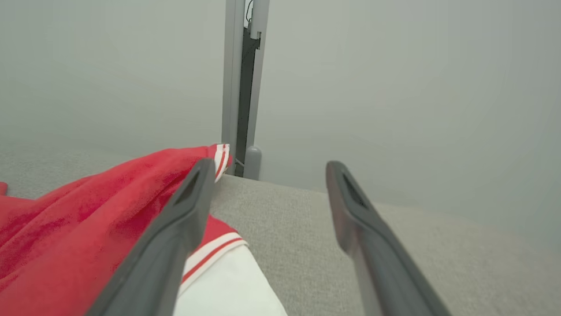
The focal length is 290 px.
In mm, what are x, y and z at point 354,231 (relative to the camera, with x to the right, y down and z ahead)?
(22, 22, 82)

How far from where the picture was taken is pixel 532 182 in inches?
24.77

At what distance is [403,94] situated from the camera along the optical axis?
0.592 m

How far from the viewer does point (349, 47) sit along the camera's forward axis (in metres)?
0.569

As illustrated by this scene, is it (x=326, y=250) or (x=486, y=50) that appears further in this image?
(x=486, y=50)

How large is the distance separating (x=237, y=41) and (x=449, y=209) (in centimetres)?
62.0

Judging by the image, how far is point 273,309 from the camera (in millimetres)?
191

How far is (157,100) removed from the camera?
2.105ft

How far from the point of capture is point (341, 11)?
0.547m

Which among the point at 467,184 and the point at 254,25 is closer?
the point at 254,25

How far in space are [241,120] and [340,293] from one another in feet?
1.656

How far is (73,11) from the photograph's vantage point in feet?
1.904

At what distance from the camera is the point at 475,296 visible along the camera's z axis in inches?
9.08

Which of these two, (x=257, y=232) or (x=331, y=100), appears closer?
(x=257, y=232)

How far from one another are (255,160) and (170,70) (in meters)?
0.266

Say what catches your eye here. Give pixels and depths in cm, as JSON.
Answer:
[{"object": "garment", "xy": [20, 248], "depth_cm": 17.4}]

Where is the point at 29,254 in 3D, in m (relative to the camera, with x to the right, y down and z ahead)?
(-0.163, 0.063, 0.171)

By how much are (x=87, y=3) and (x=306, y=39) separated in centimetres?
44.9
